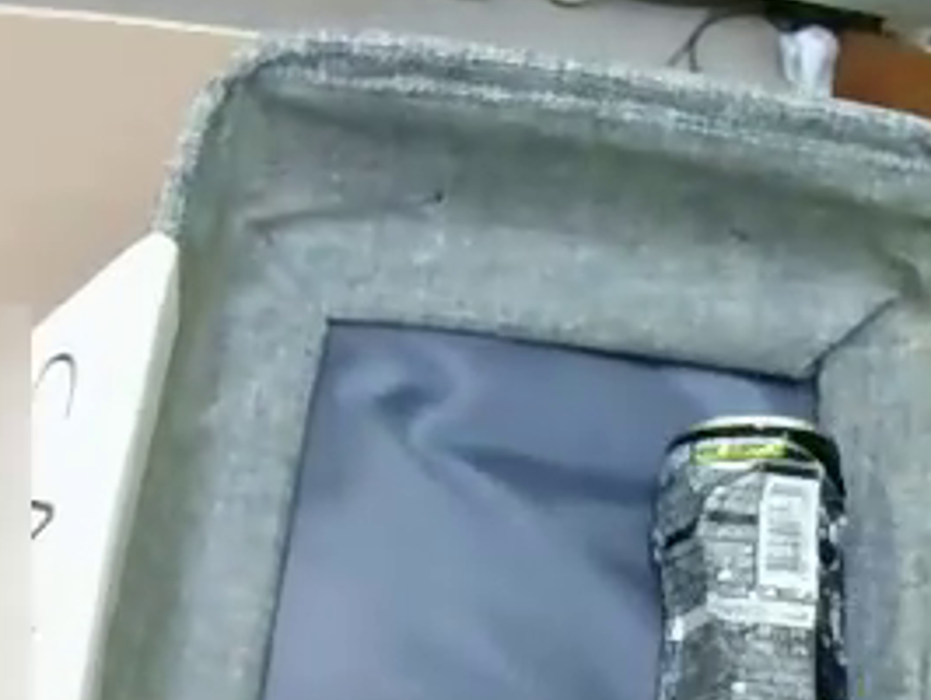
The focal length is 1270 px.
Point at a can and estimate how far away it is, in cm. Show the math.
Pixel: (747, 526)
Edges: (663, 631), (841, 631)
Span in the image = 841 - 663 = 178 px
Real span ~ 4.9 cm
Distance = focal length * real span / span in the image = 1270 * 4.9 / 178 = 35.0 cm
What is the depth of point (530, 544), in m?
0.366
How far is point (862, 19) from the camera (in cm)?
158.4
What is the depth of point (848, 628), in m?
0.361
